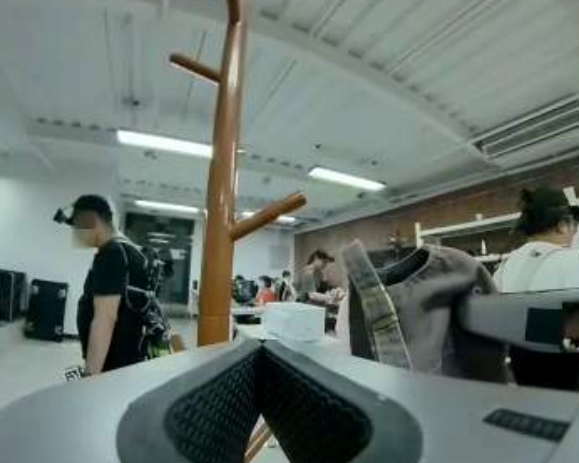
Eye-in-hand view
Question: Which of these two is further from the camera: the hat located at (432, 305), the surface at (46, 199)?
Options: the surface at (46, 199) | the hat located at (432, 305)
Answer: the surface at (46, 199)

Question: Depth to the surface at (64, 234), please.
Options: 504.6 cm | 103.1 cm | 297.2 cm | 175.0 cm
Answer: 297.2 cm

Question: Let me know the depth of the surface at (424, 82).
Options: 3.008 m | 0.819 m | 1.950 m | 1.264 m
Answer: 1.950 m

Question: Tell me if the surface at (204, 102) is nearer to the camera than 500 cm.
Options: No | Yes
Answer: Yes

